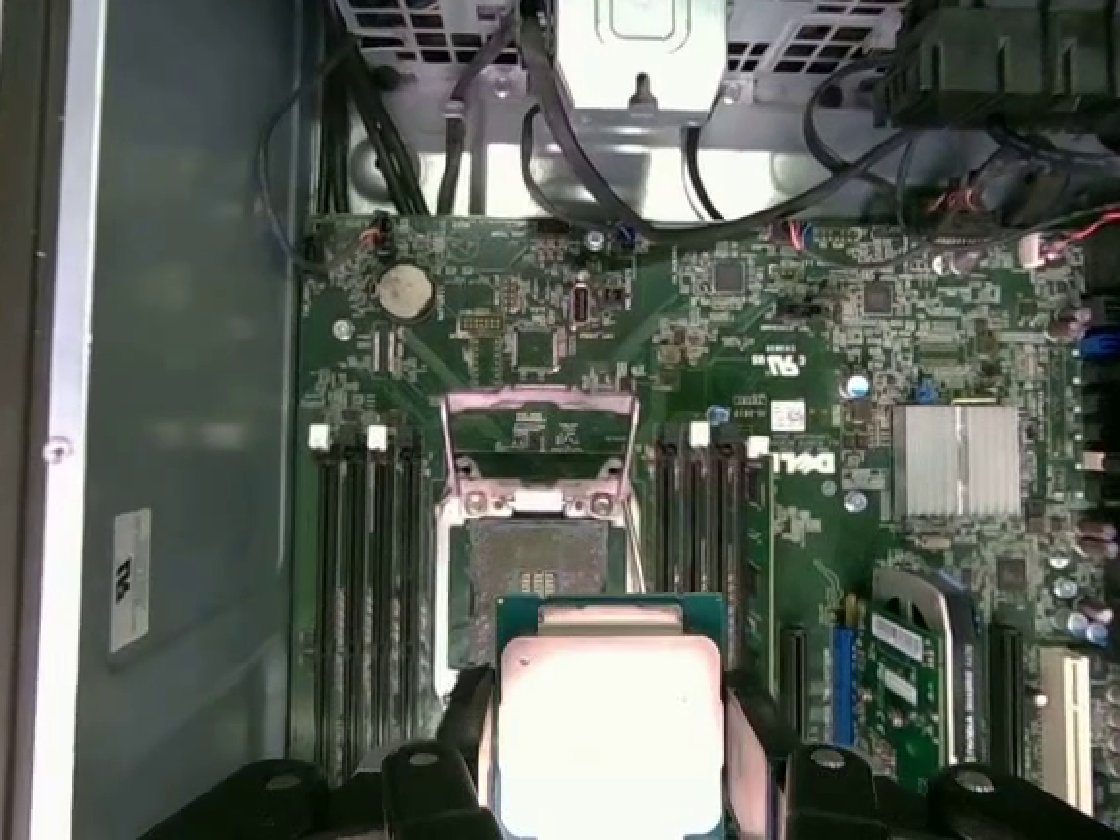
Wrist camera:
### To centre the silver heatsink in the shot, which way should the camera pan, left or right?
Right

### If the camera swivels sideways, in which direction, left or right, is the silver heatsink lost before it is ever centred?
Left

